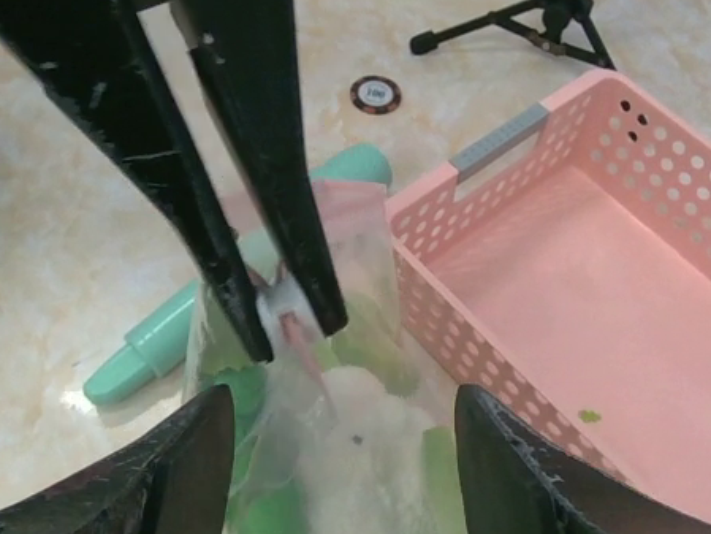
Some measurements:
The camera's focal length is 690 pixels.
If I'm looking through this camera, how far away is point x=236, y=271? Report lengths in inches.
5.0in
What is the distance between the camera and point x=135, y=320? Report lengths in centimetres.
42.4cm
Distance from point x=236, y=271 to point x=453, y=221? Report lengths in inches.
12.7in
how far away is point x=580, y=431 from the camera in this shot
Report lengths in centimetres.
32.1cm
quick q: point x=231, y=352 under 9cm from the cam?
nope
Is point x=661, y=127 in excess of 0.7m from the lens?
nope
